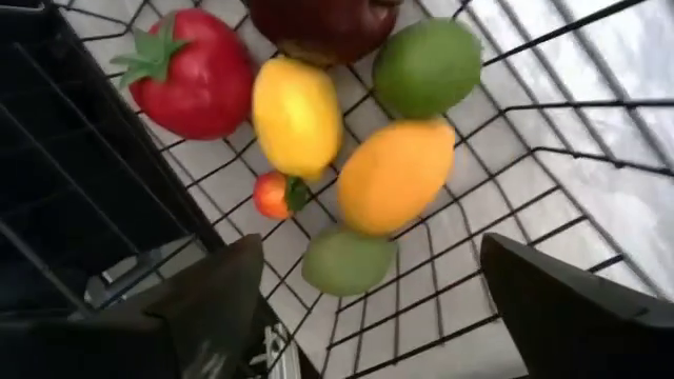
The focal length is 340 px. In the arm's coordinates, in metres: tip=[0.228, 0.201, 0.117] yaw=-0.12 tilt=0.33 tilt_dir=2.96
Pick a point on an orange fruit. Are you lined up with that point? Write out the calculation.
Orange fruit: at (395, 174)
Where the gripper would land: (408, 185)
Gap right in the picture ≈ -0.007 m
Gap up in the picture ≈ 0.005 m
Picture right, in the arm's axes = (cos(yaw), sin(yaw)) = (cos(-0.12), sin(-0.12)) = (0.993, -0.120)
Picture up, in the arm's axes = (-sin(yaw), cos(yaw)) = (0.120, 0.993)
Move = gap right · picture right + gap up · picture up = -0.007 · (0.993, -0.120) + 0.005 · (0.120, 0.993) = (-0.006, 0.006) m
New position = tip + move = (0.228, 0.201) + (-0.006, 0.006) = (0.222, 0.207) m
Length of the move = √((-0.006)² + 0.006²) = 0.008 m
Lined up (within 0.02 m)? 0.008 < 0.02, so yes
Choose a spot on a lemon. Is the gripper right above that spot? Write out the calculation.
Lemon: at (297, 114)
Where the gripper would land: (408, 185)
Gap right in the picture ≈ -0.060 m
Gap up in the picture ≈ 0.032 m
Picture right, in the arm's axes = (cos(yaw), sin(yaw)) = (cos(-0.12), sin(-0.12)) = (0.993, -0.120)
Picture up, in the arm's axes = (-sin(yaw), cos(yaw)) = (0.120, 0.993)
Move = gap right · picture right + gap up · picture up = -0.060 · (0.993, -0.120) + 0.032 · (0.120, 0.993) = (-0.056, 0.039) m
New position = tip + move = (0.228, 0.201) + (-0.056, 0.039) = (0.172, 0.240) m
Length of the move = √((-0.056)² + 0.039²) = 0.068 m
Lined up (within 0.02 m)? 0.068 ≥ 0.02, so no
